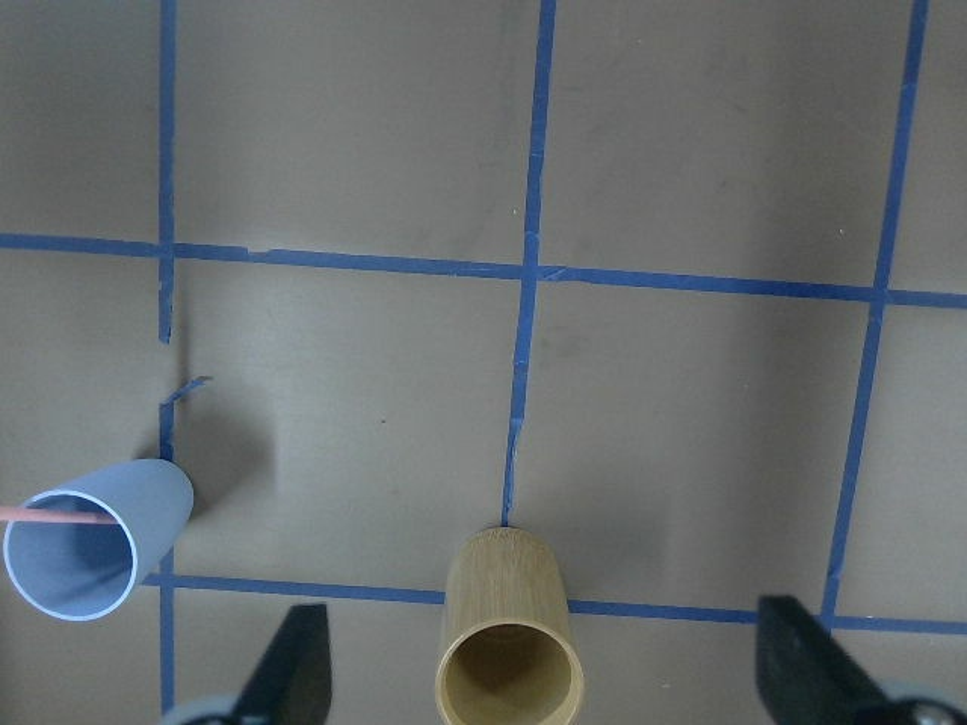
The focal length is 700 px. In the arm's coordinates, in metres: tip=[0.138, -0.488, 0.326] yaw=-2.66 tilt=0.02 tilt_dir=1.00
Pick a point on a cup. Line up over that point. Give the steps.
Cup: at (95, 535)
Where the gripper would land: (512, 397)
Offset right in the picture ≈ -0.281 m
Offset up in the picture ≈ -0.084 m
Picture right, in the arm's axes = (cos(yaw), sin(yaw)) = (cos(-2.66), sin(-2.66)) = (-0.886, -0.463)
Picture up, in the arm's axes = (-sin(yaw), cos(yaw)) = (0.463, -0.886)
Move = offset right * picture right + offset up * picture up = -0.281 * (-0.886, -0.463) + (-0.084) * (0.463, -0.886) = (0.210, 0.205) m
Goal = tip + move = (0.138, -0.488) + (0.210, 0.205) = (0.348, -0.283) m
Distance to move = sqrt(0.210^2 + 0.205^2) = 0.293 m
Lined up to begin with (within 0.02 m)? 0.293 >= 0.02, so no
